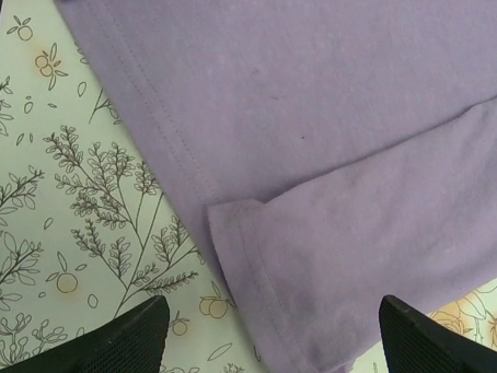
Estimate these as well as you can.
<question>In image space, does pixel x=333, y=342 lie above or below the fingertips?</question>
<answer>In the shot, pixel x=333, y=342 is below the fingertips.</answer>
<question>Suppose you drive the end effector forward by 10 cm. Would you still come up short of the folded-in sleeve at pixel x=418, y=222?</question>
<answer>No</answer>
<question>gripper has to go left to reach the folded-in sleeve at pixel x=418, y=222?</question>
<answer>No</answer>
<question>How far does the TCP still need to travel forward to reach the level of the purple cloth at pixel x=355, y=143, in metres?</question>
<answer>0.100 m in the pointing direction.</answer>
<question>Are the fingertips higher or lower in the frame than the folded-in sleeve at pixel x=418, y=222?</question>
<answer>The fingertips are lower in the frame.</answer>
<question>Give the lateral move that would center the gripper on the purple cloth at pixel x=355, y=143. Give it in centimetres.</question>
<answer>4.1 cm to the right or so.</answer>
